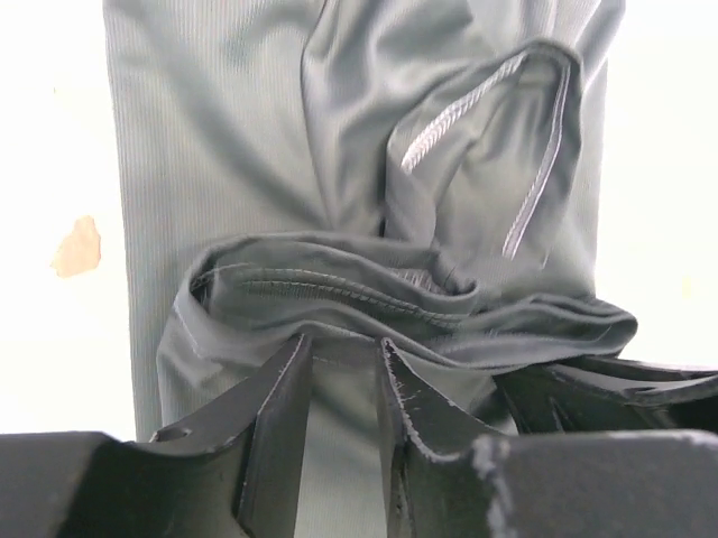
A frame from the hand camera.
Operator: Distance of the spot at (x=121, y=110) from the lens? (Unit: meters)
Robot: It's 0.149 m away.
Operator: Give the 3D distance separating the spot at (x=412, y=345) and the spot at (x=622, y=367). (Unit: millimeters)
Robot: Estimated: 80 mm.
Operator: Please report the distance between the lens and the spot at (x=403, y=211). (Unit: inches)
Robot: The camera is 6.7 in from the spot at (x=403, y=211).
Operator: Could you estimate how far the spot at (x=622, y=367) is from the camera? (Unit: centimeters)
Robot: Roughly 16.3 cm from the viewpoint.
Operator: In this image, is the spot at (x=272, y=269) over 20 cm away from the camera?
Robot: No.
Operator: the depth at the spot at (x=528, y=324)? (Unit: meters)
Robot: It's roughly 0.189 m from the lens.
